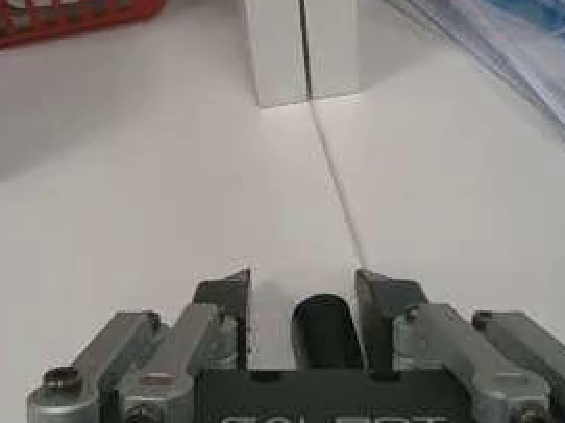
pixel x=415, y=57 to the slim black pen at x=324, y=326 dist: 14.4 centimetres
closer to viewer the slim black pen at x=324, y=326 vs pixel x=92, y=148: the slim black pen at x=324, y=326
pixel x=76, y=288 to pixel x=140, y=294 dist: 2.0 centimetres
Euclidean distance pixel x=76, y=419 to pixel x=65, y=23: 25.3 centimetres
pixel x=415, y=57 depth estimate: 31.3 centimetres
pixel x=76, y=419 camera range: 12.1 centimetres
